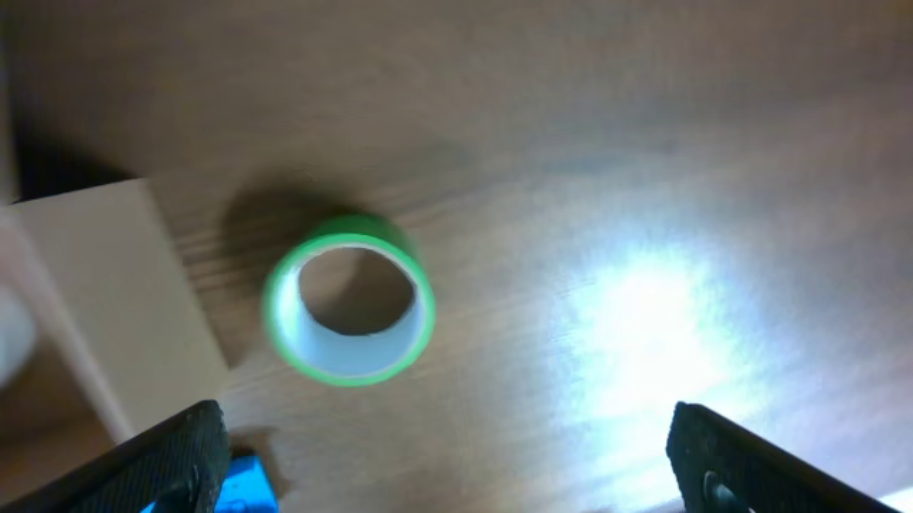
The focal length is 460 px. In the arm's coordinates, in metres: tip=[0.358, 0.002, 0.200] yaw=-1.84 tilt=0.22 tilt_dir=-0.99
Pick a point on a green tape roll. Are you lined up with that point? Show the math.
Green tape roll: pixel (347, 361)
Spot straight below the gripper: (407, 224)
Gap right in the picture ≈ -0.040 m
Gap up in the picture ≈ -0.078 m
Picture right, in the arm's axes = (cos(yaw), sin(yaw)) = (cos(-1.84), sin(-1.84)) = (-0.266, -0.964)
Picture up, in the arm's axes = (-sin(yaw), cos(yaw)) = (0.964, -0.266)
Move = gap right * picture right + gap up * picture up = -0.040 * (-0.266, -0.964) + (-0.078) * (0.964, -0.266) = (-0.065, 0.059) m
Target = tip + move = (0.358, 0.002) + (-0.065, 0.059) = (0.293, 0.061) m
Length of the move = sqrt((-0.065)^2 + 0.059^2) = 0.088 m
Lined up (within 0.02 m)? 0.088 >= 0.02, so no
